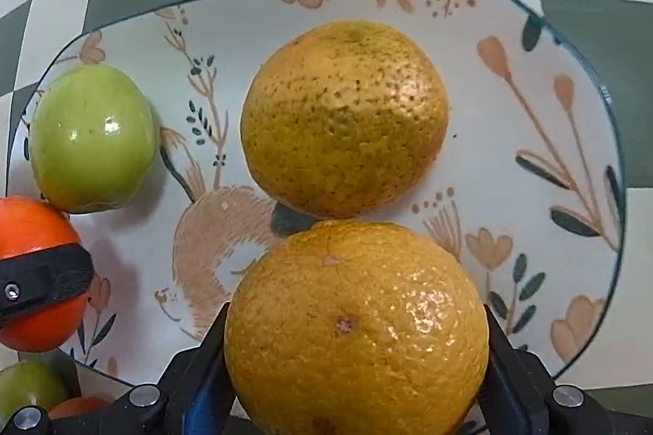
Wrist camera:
(1) Which side edge of the frame is the smooth green apple closest to: right or left?
Solution: left
(2) If the smooth green apple were nudged slightly leftward in the image, would it get farther sideways from the speckled yellow orange @ (344, 117)?
Solution: yes
